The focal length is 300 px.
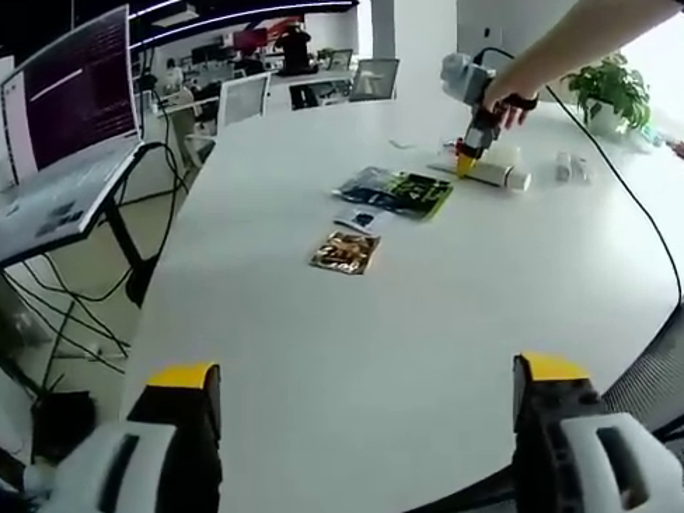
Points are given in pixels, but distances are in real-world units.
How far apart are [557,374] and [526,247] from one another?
277mm

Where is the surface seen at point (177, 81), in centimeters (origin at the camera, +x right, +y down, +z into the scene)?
(-280.4, -273.7, 368.3)

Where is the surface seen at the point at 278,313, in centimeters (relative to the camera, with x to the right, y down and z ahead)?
(-6.1, 5.5, 27.7)

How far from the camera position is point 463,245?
1.058ft

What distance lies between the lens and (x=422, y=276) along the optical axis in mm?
293

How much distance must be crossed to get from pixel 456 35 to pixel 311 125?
2708 millimetres

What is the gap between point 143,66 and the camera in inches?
122.33

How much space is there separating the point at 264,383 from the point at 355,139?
587mm

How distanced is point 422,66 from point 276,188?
281.2 cm

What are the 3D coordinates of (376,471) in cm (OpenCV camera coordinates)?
(1.8, 14.4, 15.7)

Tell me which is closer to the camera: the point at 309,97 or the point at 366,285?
the point at 366,285

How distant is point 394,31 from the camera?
2.196m

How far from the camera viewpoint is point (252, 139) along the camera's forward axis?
75.9cm

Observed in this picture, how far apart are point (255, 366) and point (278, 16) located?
5.759m

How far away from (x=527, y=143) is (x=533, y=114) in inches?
18.55

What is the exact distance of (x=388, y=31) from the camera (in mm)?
2279

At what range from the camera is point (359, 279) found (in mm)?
300

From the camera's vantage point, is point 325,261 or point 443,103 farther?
point 443,103

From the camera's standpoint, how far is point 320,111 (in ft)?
3.163

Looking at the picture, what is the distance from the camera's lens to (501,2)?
2.030 meters

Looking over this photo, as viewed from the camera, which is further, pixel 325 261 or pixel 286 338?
pixel 325 261

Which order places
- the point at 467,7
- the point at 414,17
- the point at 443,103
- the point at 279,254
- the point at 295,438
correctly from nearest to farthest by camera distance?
1. the point at 295,438
2. the point at 279,254
3. the point at 443,103
4. the point at 414,17
5. the point at 467,7

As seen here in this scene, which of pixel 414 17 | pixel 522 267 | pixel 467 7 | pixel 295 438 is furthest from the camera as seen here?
pixel 467 7
